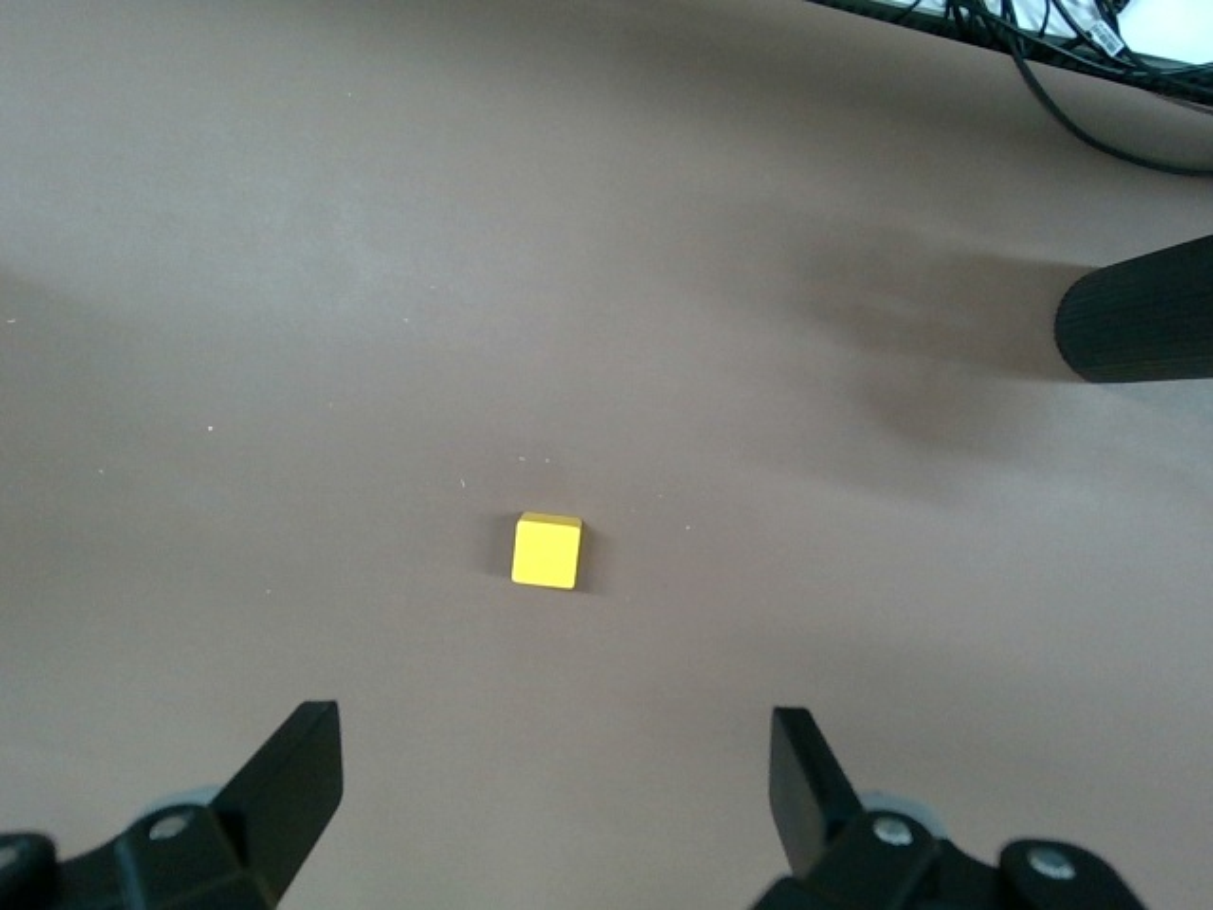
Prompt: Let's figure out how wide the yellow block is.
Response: Approximately 0.048 m.

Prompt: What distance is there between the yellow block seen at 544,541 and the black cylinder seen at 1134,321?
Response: Approximately 0.440 m.

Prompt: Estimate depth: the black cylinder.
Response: Approximately 0.484 m.

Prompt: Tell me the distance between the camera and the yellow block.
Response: Approximately 0.576 m.

